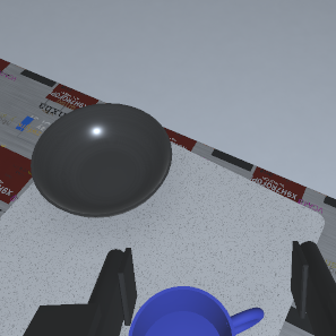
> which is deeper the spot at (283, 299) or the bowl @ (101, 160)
bowl @ (101, 160)
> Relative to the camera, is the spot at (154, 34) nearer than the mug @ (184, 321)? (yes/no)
no
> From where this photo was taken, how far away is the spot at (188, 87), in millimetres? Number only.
1527
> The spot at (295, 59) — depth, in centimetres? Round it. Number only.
160
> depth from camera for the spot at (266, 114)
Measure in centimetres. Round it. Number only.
144
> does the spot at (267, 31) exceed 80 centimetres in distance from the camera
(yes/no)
yes
